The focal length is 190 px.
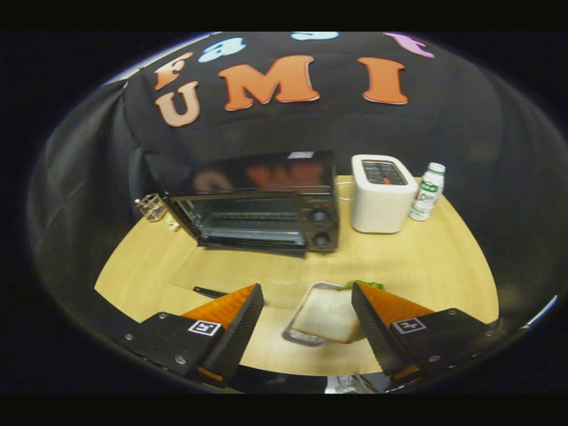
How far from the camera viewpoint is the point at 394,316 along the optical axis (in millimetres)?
79

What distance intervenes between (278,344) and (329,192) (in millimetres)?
303

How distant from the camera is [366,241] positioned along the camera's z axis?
407mm

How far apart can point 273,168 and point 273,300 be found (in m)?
0.295

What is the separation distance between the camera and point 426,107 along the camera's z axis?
0.447 meters

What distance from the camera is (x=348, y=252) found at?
0.393 metres

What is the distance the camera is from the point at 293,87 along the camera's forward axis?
52.2 cm

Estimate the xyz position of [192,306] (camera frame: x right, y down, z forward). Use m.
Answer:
(-0.213, 0.233, 0.352)

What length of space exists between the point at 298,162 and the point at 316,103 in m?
0.357

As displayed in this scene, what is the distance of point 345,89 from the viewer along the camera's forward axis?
49.6cm

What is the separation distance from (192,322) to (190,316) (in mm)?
15

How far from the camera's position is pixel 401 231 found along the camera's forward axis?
0.408m

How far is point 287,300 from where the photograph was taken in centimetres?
32.7

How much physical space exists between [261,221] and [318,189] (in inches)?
8.79

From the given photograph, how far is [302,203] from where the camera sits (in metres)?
0.296

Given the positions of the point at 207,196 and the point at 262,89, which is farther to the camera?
the point at 262,89

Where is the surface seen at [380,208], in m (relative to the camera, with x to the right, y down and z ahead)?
(0.188, -0.012, 0.348)

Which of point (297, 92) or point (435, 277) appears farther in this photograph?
point (297, 92)

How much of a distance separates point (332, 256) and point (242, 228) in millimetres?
223

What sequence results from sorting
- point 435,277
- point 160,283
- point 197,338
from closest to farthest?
point 197,338, point 435,277, point 160,283

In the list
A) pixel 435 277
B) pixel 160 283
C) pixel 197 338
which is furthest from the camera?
pixel 160 283

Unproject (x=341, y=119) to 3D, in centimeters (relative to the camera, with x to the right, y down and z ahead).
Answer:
(18.7, -37.9, 58.2)
